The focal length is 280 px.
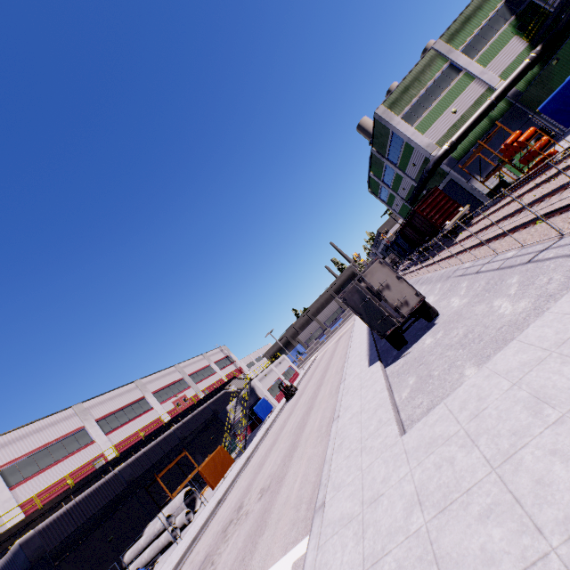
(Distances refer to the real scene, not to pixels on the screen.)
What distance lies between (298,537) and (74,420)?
97.0 feet

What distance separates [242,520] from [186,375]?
34.6m

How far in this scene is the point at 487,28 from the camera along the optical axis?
27.9m

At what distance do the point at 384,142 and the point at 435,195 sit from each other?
10.5 metres

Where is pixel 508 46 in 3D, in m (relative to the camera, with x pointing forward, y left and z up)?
(27.31, -21.38, 22.83)

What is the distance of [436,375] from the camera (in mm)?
8766

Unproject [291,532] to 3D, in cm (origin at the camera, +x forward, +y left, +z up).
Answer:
(779, -18, -675)

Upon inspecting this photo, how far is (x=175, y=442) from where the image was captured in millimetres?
33469

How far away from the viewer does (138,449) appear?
2945 cm

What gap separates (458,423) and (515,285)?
5.96 m

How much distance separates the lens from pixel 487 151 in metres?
27.6

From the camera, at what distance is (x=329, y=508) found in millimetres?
6617

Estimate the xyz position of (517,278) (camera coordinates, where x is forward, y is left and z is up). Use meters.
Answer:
(9.16, -7.45, 0.21)

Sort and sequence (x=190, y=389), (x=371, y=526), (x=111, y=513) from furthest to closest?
1. (x=190, y=389)
2. (x=111, y=513)
3. (x=371, y=526)

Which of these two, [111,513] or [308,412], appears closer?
[308,412]

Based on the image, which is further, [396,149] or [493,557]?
[396,149]

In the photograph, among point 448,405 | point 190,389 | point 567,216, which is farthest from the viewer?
point 190,389

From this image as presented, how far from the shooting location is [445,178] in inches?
1207

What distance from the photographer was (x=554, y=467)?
10.8 feet

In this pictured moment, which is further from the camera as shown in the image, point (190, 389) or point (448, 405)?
point (190, 389)

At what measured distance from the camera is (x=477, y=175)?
2775 cm

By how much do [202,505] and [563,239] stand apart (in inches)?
1128

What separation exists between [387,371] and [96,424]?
2977 cm
